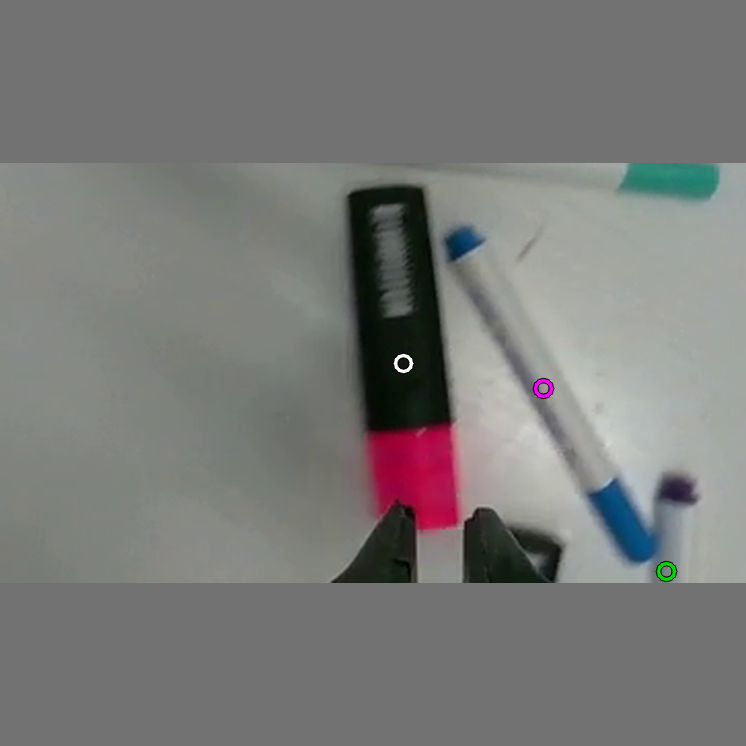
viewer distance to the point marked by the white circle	241 mm
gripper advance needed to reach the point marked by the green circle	54 mm
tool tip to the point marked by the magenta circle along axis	91 mm
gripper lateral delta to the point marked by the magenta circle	right by 32 mm
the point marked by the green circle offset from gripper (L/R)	right by 74 mm
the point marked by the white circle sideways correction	left by 11 mm
